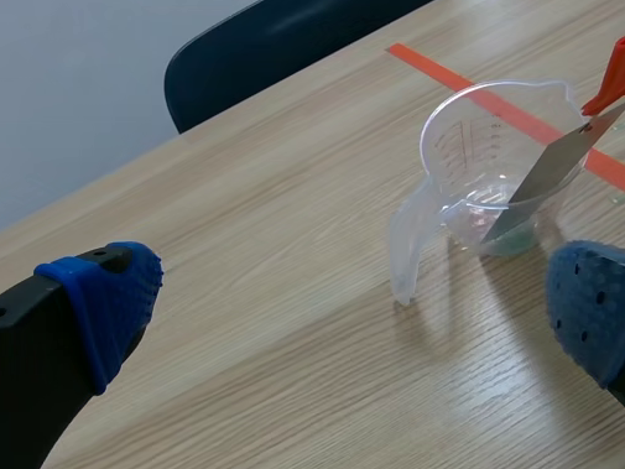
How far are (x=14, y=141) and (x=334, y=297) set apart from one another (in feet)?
2.025

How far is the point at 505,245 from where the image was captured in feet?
1.076

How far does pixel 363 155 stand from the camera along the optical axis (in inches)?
18.60

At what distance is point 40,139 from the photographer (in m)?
0.764

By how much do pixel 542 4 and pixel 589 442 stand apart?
0.504 metres

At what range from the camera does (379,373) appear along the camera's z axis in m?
0.303

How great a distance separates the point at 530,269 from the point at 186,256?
0.294 meters

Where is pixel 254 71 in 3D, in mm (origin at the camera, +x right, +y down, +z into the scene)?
(-80, -224, 671)

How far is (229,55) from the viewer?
2.180 feet

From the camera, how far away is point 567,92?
0.946 ft

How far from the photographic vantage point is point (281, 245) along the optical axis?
16.51 inches

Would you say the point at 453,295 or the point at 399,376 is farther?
the point at 453,295

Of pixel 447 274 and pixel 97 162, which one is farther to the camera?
pixel 97 162

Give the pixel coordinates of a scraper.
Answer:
[577, 136]

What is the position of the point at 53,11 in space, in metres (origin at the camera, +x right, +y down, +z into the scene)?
(-0.430, -0.371, 0.810)

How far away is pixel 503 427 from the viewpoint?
0.255 meters

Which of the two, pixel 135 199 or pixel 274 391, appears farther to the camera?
pixel 135 199

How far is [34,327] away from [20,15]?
867 millimetres
